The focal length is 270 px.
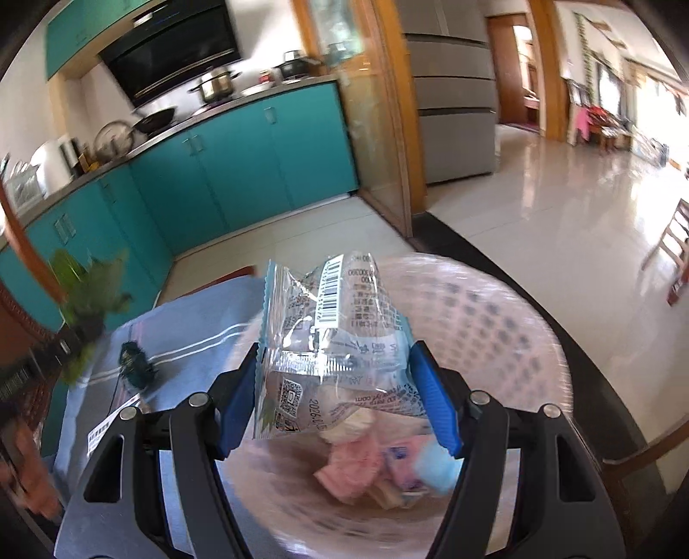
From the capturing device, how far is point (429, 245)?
1.084 m

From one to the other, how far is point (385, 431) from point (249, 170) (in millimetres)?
1463

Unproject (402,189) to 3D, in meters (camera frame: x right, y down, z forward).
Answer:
(0.250, -0.365, 1.020)

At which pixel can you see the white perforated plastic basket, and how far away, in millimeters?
[494, 318], 226 millimeters

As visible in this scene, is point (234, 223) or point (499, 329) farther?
point (234, 223)

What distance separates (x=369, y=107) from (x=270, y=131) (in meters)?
0.581

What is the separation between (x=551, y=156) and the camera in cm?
185.0

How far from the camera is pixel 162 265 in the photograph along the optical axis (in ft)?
4.276

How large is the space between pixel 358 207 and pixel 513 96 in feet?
13.222

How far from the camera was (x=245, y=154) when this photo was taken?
1290 mm

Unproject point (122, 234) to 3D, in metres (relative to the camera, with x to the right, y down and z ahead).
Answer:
(-1.067, -0.221, 0.953)

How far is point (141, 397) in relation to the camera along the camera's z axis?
234 millimetres

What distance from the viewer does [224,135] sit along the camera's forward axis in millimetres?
1190

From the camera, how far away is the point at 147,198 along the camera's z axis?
3.981 feet

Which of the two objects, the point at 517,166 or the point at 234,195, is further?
the point at 517,166

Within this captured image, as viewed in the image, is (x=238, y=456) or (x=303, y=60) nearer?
(x=238, y=456)

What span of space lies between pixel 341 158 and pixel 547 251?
4.023 feet

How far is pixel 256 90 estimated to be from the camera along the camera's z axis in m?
1.173
